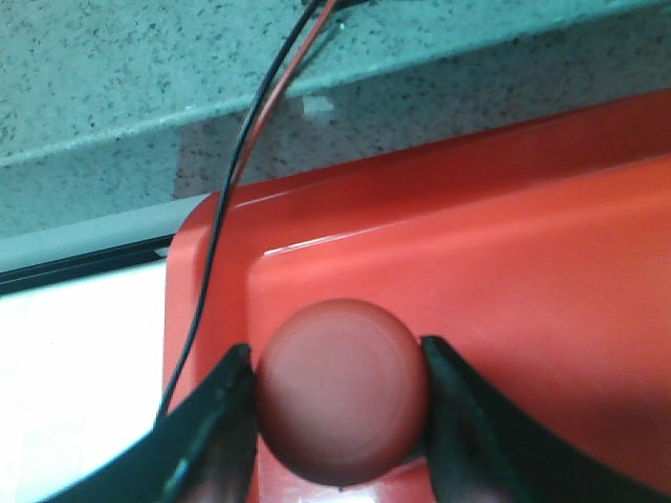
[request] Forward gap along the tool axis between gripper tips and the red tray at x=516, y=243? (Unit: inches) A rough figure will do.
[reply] Roughly 4 in
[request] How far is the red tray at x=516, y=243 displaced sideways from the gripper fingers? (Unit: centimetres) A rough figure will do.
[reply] Right: 7 cm
